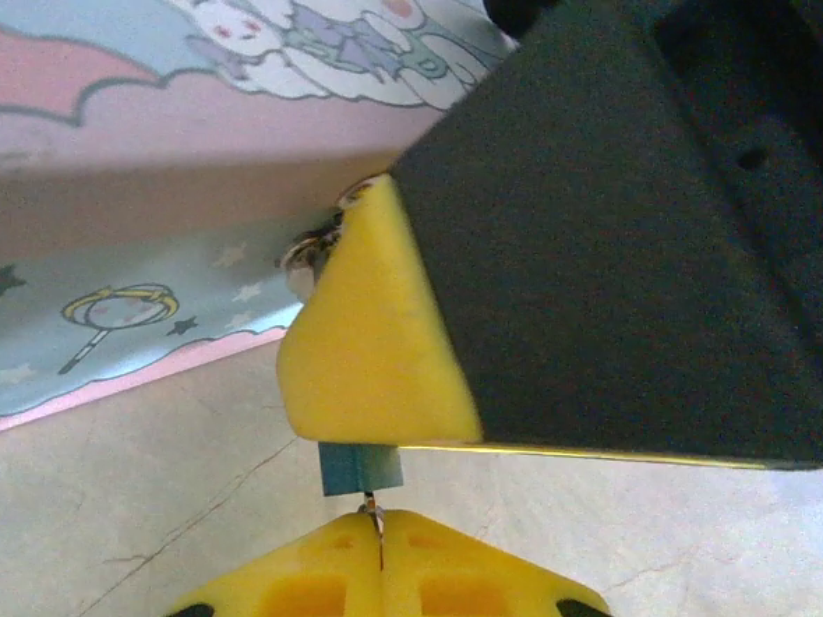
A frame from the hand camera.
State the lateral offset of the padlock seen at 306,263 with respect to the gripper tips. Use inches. left 0.6 in
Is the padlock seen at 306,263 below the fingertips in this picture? no
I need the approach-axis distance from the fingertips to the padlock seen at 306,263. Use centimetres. approximately 3.6 cm
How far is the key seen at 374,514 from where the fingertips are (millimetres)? approximately 8 mm
